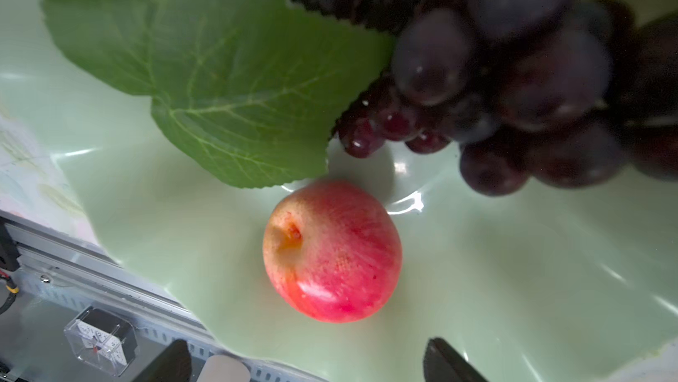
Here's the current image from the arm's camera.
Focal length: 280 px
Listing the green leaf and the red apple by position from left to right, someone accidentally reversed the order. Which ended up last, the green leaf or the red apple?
the green leaf
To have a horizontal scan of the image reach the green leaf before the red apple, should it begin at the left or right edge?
left
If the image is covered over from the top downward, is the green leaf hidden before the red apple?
yes
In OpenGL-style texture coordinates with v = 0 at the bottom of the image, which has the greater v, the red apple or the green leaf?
the green leaf
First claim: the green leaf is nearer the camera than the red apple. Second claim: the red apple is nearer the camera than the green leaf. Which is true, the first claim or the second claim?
the first claim
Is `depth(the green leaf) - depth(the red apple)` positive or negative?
negative
